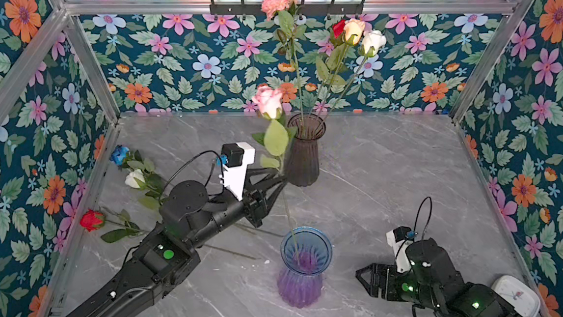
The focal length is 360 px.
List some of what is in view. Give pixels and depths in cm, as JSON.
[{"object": "blue rose stem", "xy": [120, 156], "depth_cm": 105.7}]
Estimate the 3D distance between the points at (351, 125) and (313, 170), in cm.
28.8
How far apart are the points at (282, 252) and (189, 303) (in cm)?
30.8
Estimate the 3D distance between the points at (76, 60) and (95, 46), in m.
0.068
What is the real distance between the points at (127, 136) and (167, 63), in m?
0.275
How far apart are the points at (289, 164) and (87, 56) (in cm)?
66.6
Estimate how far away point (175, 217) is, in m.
0.505
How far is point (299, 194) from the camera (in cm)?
102.5
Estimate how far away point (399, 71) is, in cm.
113.3
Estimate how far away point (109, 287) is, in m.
0.486
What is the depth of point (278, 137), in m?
0.652
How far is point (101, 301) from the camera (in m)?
0.476
